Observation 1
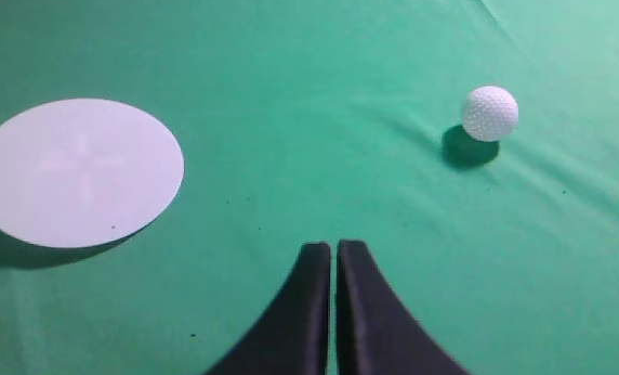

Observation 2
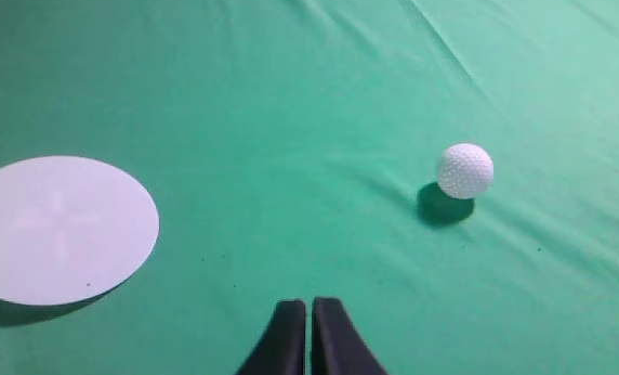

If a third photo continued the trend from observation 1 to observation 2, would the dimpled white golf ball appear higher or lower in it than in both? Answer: lower
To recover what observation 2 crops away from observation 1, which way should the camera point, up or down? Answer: down
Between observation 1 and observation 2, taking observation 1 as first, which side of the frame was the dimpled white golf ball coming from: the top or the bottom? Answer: the top
